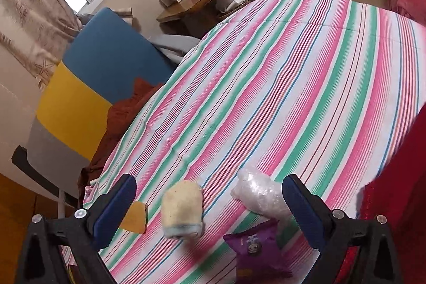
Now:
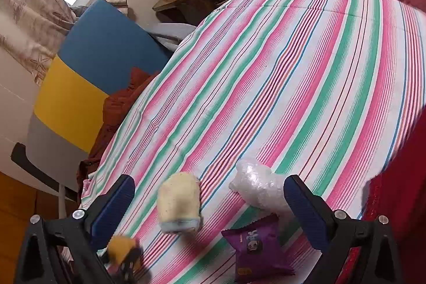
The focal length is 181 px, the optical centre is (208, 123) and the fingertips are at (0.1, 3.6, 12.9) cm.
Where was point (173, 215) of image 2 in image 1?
[177, 221]
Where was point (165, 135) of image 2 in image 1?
[169, 145]
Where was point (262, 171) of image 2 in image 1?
[262, 179]
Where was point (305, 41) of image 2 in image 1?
[305, 56]
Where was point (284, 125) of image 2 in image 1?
[283, 137]
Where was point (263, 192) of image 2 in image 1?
[263, 198]
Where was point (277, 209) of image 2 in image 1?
[276, 214]
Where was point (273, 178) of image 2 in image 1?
[272, 185]
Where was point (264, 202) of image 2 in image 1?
[264, 207]
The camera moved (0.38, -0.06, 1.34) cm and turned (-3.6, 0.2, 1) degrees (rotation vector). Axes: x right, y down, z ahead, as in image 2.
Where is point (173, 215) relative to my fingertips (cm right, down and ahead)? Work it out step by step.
Match in image 1: (177, 221)
Lens distortion: too large to triangulate
Estimated depth ≈ 18.3 cm
Right of the camera ≈ -3.9 cm
Down from the camera ≈ 10.5 cm
Offset = (right, down, depth) − fingertips = (-3.9, 10.5, 18.3) − (0.1, 3.6, 12.9) = (-4.0, 6.9, 5.4) cm
Between the fingers? no
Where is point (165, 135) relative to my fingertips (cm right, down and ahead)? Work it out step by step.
Match in image 1: (169, 145)
Lens distortion: small
Without the rotation = (169, 145) rotated by (3.6, -0.2, -1) degrees = (169, 134)
Shift in x = 169 − 165 = 4 px, too small to triangulate
Estimated depth ≈ 31.5 cm
Right of the camera ≈ -7.7 cm
Down from the camera ≈ 2.2 cm
Offset = (right, down, depth) − fingertips = (-7.7, 2.2, 31.5) − (0.1, 3.6, 12.9) = (-7.8, -1.4, 18.6) cm
Between the fingers? no
